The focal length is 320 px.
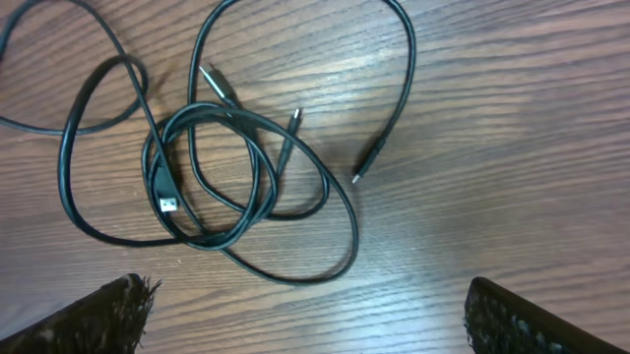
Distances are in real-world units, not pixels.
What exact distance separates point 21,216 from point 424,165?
14.46 inches

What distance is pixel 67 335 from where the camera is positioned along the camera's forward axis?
0.063 m

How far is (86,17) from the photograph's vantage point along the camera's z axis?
0.795 ft

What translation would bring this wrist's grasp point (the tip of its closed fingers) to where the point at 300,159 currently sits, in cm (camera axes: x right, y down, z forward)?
(-0.8, -4.7, 14.2)

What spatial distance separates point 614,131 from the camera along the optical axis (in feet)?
0.639

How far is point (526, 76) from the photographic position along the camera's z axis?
197mm

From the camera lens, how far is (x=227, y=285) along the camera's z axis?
27.6cm

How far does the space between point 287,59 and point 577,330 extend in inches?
8.11

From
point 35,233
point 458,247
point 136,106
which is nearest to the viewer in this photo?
point 458,247

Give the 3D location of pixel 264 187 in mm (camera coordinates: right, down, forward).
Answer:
(-37, 9, 248)

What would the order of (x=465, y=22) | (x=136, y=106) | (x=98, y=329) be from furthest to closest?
(x=136, y=106) > (x=465, y=22) > (x=98, y=329)

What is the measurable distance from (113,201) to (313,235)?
178 mm

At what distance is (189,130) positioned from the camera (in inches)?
9.64

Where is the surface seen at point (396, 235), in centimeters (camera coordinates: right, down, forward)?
(6.2, 4.4, 23.7)

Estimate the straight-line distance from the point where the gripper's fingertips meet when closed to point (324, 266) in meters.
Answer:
0.165

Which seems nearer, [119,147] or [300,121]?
[300,121]

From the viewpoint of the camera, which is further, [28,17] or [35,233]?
[35,233]

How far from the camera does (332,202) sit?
0.789 ft

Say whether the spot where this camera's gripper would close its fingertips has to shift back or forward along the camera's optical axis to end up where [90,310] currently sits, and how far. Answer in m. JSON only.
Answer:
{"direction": "back", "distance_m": 0.025}

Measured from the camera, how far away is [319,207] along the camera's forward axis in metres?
0.233

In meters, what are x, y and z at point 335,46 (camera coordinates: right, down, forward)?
(0.015, -0.087, 0.214)

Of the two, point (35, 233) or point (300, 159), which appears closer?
point (300, 159)

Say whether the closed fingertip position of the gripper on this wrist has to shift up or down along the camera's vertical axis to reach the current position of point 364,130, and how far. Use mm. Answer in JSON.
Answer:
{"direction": "up", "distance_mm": 67}

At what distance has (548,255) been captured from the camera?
0.721 ft

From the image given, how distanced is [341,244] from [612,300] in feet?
0.624

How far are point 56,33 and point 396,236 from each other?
1.011ft

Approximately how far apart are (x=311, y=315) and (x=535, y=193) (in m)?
0.191
